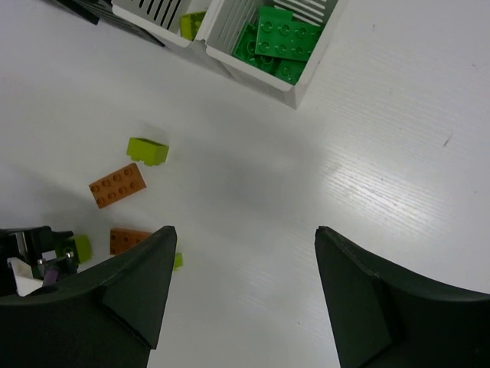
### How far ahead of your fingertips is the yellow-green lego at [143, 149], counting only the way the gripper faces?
about 156 millimetres

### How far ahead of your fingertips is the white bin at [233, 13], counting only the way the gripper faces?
about 179 millimetres

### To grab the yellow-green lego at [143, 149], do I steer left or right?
left

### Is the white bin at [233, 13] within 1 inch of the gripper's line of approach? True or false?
false

